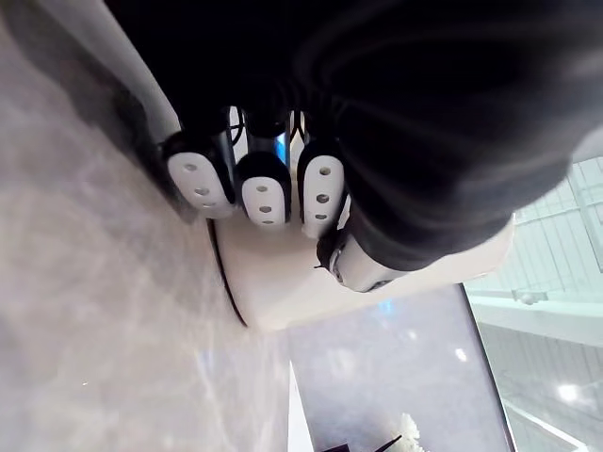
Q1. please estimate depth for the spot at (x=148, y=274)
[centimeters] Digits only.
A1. 7.6

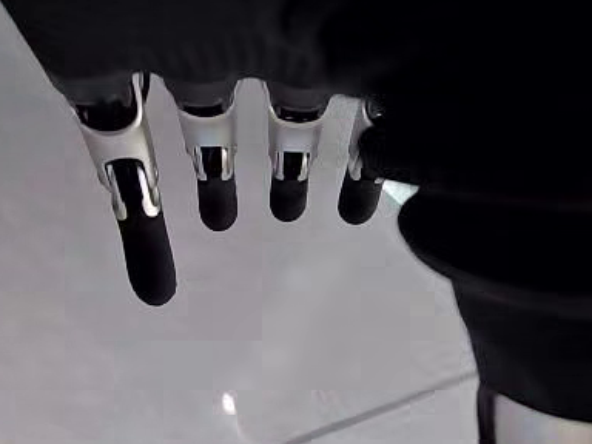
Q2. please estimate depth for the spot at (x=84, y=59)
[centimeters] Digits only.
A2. 8.6

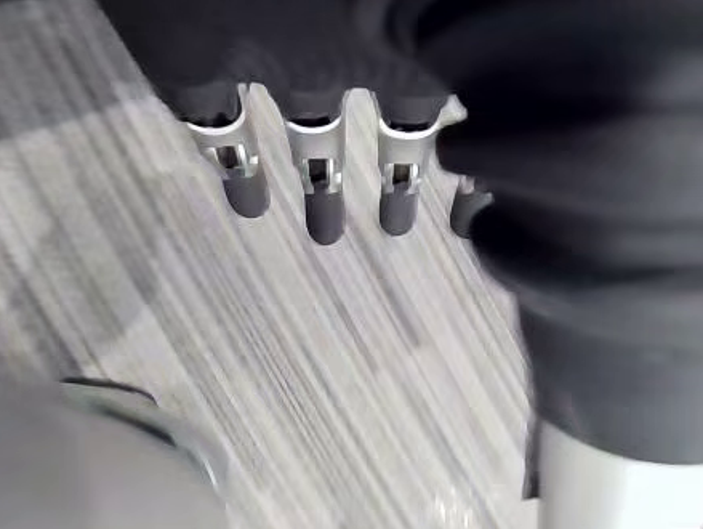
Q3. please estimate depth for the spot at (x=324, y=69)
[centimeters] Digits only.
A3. 9.1

